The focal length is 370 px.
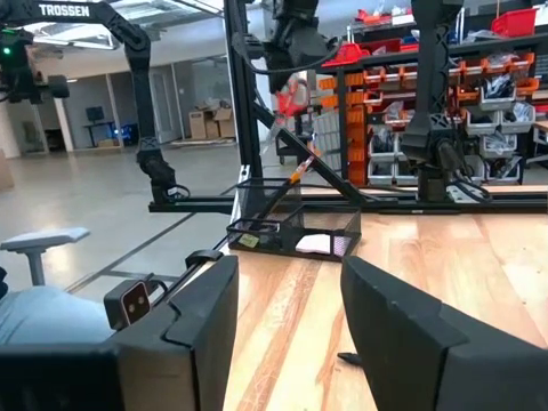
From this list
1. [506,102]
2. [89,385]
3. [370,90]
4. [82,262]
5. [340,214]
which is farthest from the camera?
[82,262]

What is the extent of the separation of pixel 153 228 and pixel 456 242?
3037mm

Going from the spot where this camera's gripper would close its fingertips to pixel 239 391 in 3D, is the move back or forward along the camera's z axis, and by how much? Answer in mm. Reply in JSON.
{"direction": "forward", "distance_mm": 221}

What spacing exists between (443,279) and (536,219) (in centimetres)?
28.5

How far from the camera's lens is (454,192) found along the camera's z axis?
2.377 ft

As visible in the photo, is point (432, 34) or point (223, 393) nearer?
point (223, 393)

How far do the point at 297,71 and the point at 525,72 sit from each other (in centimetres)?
191.3

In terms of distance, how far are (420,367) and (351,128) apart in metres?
2.65

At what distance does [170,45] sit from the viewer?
4.73 metres

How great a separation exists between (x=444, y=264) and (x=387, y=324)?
499mm

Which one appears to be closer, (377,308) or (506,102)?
(377,308)

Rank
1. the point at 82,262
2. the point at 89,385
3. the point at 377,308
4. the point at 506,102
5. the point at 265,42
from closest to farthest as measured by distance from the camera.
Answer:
the point at 89,385 → the point at 377,308 → the point at 265,42 → the point at 506,102 → the point at 82,262

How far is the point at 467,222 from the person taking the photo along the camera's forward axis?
66.2 centimetres

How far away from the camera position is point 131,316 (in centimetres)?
42.0

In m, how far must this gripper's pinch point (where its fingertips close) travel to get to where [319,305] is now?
0.36

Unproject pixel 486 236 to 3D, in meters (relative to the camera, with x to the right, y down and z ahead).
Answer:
(0.335, 0.049, 0.598)

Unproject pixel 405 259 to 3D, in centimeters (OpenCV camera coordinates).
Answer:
(19.0, 7.9, 54.6)

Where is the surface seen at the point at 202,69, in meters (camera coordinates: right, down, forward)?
(-0.950, -1.810, 4.849)

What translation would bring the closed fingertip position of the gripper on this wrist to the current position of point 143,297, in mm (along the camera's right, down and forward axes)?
(-164, 93, 332)

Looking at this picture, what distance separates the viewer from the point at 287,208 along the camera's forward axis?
68.6 cm

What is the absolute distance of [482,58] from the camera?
6.672ft

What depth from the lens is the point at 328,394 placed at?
1.048 feet

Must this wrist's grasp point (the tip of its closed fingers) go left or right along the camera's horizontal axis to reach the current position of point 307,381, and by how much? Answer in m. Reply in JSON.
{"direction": "right", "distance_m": 0.026}

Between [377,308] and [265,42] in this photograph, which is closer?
[377,308]

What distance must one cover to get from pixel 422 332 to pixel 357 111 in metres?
2.59

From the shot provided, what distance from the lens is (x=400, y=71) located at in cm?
221.0

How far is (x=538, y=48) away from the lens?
1946 mm
